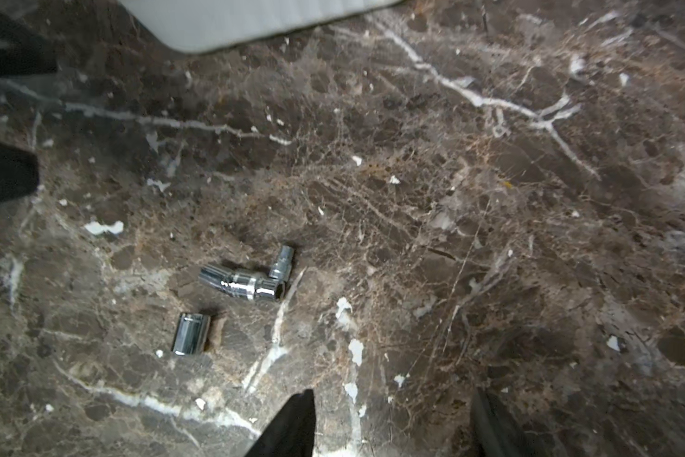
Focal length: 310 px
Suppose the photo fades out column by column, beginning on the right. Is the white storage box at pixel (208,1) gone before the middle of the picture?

no

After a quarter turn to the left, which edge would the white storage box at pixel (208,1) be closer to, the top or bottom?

bottom

